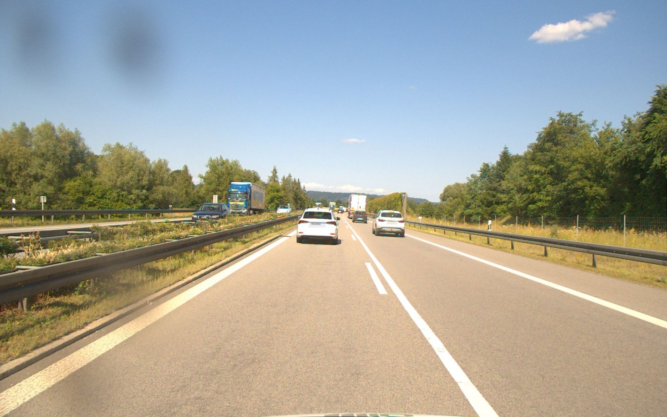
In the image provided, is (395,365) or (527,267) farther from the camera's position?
(527,267)

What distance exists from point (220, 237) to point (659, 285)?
11434mm

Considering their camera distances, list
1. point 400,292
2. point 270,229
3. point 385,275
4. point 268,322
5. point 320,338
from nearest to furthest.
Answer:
1. point 320,338
2. point 268,322
3. point 400,292
4. point 385,275
5. point 270,229

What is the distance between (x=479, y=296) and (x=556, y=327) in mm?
2488

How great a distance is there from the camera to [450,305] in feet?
29.4

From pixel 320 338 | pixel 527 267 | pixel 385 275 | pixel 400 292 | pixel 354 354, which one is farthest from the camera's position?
pixel 527 267

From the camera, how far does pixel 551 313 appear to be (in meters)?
8.45

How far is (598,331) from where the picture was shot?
7306mm

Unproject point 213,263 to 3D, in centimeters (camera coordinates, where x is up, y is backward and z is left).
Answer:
(-135, -1365, 304)

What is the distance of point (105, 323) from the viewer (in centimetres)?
700

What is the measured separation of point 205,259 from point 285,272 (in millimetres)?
2063

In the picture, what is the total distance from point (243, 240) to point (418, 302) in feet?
43.5

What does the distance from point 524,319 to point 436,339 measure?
6.21ft

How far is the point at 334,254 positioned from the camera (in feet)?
60.4

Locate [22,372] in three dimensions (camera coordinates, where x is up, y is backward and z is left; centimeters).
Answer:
(-143, -505, 285)

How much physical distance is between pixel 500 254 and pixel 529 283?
916 cm

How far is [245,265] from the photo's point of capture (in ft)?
47.0

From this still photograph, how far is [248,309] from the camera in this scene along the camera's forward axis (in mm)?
8306

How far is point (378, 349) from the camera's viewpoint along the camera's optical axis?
6.12 meters

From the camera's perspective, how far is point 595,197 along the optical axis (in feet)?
231

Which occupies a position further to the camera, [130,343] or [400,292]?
[400,292]

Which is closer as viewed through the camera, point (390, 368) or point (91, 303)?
point (390, 368)

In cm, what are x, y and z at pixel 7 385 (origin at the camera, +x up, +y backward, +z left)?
(-144, -469, 278)
